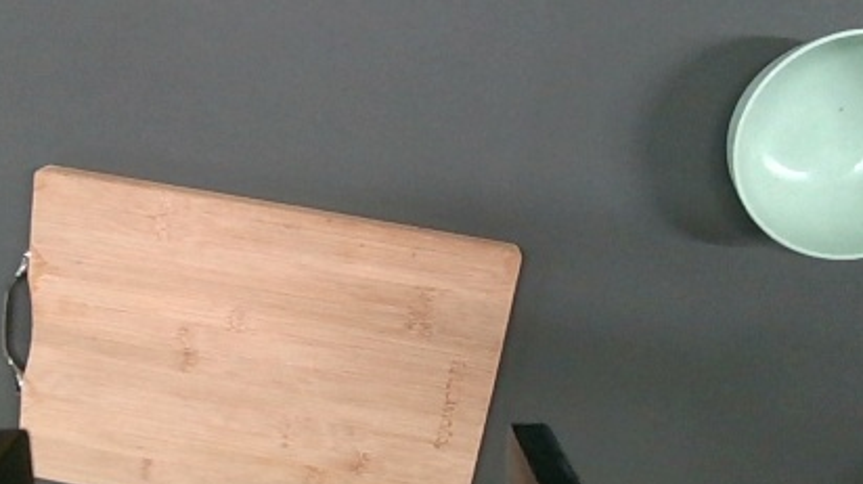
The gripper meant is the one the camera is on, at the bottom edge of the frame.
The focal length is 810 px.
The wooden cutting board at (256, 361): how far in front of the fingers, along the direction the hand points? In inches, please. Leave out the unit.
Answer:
15.5
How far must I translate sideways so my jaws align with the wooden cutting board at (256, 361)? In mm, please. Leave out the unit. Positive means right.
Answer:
-38
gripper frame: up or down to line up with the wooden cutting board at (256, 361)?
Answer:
down
